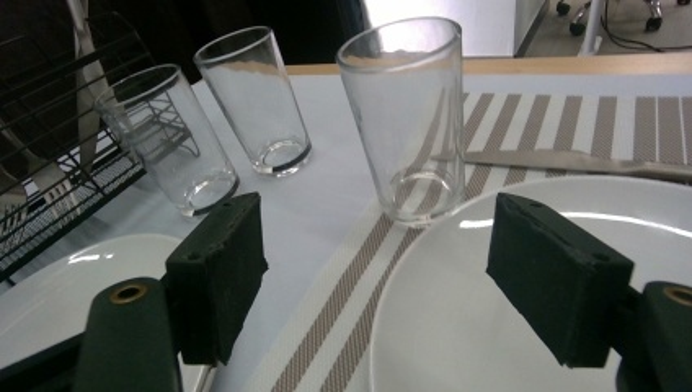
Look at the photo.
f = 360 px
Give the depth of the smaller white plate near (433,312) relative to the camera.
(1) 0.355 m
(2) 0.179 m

2

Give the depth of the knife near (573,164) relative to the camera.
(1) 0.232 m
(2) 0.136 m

1

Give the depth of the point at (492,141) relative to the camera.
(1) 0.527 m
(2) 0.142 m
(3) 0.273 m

3

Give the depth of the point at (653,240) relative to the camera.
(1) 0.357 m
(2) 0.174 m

2

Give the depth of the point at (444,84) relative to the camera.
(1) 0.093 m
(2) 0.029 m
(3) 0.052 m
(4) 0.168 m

4

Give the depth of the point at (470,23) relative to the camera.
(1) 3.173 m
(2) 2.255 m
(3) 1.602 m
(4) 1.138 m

3

